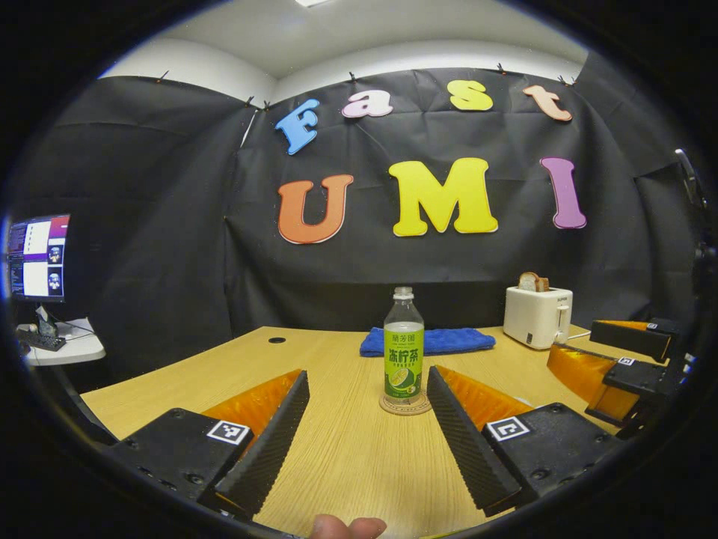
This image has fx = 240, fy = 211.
Say whether the white toaster at pixel (x=537, y=316) sits closer to the lens than the round coaster at pixel (x=405, y=407) does. no
Depth ordering question: the spot at (x=537, y=368) in front of the spot at (x=292, y=284) relative to the camera? yes
For this image, is the camera closer to the blue folded towel at pixel (x=429, y=340) or not, when compared with the spot at (x=462, y=107)? yes
Please tell me the depth of the spot at (x=390, y=421) as seen from the camera. It's 266 mm away.
What is the distance between the camera and the spot at (x=286, y=349)? About 590 mm from the camera.
What's the camera depth reading for the spot at (x=165, y=316)? Around 633 mm.
Quick one: depth of the spot at (x=351, y=378)? The spot at (x=351, y=378) sits about 422 mm away.
